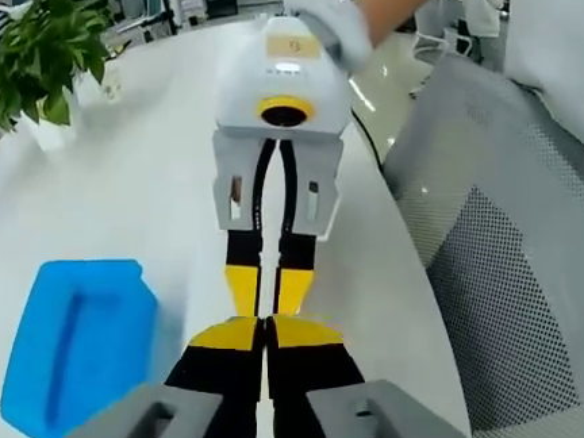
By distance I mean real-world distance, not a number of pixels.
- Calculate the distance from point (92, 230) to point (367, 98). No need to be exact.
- 97 inches.
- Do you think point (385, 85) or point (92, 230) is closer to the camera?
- Point (92, 230).
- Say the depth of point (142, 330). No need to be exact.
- 8 inches.
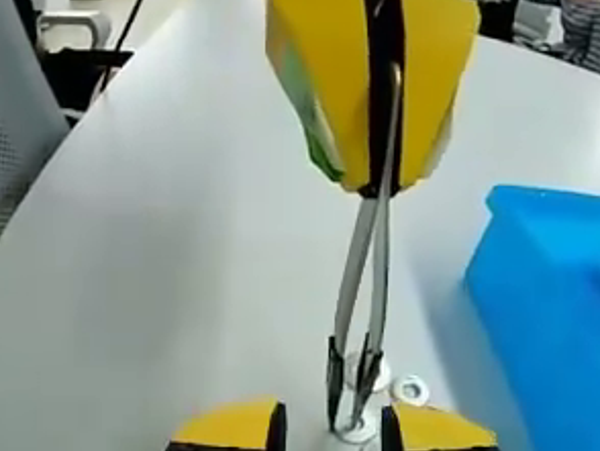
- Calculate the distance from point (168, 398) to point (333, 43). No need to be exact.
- 5 inches.
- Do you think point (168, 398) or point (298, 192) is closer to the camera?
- Point (168, 398).
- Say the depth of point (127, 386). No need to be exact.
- 6 inches.
